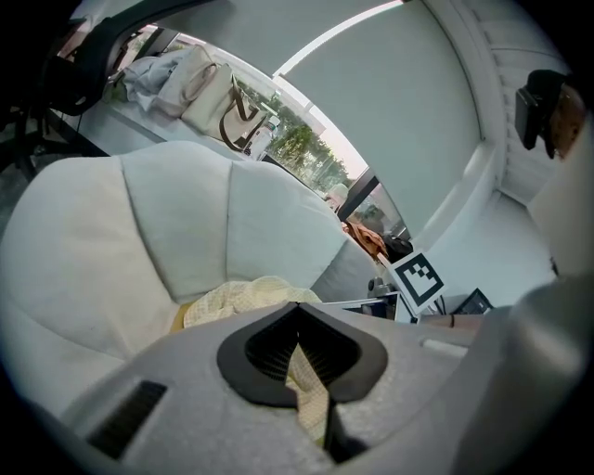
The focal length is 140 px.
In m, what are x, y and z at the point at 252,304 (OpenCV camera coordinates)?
(-0.070, 0.114, 0.203)

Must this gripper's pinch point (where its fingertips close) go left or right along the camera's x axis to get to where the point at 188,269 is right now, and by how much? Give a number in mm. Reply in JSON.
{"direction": "left", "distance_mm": 198}

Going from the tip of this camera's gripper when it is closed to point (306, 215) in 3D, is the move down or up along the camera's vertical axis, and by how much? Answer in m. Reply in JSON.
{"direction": "up", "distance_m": 0.111}

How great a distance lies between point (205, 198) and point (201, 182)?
0.118ft

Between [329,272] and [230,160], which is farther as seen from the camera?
[329,272]

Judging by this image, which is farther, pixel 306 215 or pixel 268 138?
pixel 268 138

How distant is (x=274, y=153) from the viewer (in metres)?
0.989

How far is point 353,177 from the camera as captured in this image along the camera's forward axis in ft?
3.388

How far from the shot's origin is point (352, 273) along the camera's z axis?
1.464ft

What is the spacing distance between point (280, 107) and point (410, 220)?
1.441m

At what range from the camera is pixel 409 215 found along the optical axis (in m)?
1.067

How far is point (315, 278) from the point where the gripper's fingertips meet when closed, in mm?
352

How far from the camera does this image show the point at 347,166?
42.98 inches

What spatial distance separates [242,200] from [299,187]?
0.213 m

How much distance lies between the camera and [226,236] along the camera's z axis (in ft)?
1.030

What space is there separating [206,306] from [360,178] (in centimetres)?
108.2

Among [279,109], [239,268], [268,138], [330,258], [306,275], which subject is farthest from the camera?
[279,109]

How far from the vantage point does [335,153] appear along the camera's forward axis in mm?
1057

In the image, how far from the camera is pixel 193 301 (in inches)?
8.16

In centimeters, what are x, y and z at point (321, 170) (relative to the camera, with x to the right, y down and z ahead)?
(20.8, -53.6, 112.4)

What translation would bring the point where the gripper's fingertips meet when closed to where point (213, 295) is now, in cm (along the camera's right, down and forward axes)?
(-14.9, 5.3, 9.7)

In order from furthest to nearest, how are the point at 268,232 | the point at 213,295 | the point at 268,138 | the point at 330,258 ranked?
the point at 268,138
the point at 330,258
the point at 268,232
the point at 213,295

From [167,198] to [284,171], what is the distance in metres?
0.354

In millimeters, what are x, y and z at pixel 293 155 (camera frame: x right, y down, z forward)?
(-26, -614, 1023)

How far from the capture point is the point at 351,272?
44.8 centimetres

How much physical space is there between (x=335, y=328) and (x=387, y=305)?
4.72 inches

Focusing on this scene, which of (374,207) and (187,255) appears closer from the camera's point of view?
(187,255)
